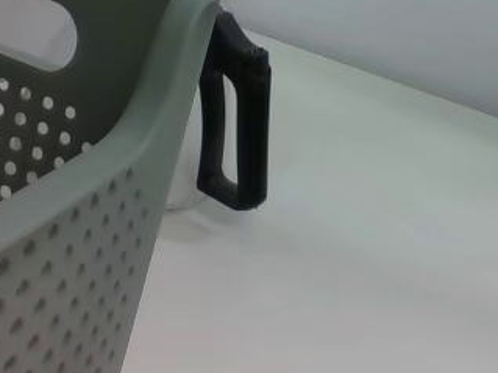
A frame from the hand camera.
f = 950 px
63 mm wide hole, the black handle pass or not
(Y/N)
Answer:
Y
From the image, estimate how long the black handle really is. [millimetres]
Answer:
104
